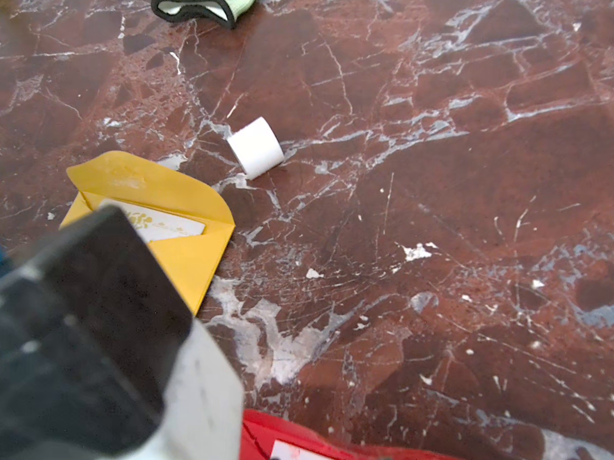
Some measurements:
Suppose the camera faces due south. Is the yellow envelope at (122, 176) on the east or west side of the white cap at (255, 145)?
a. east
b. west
a
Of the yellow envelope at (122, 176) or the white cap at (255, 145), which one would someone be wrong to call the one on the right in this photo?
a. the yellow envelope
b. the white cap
a
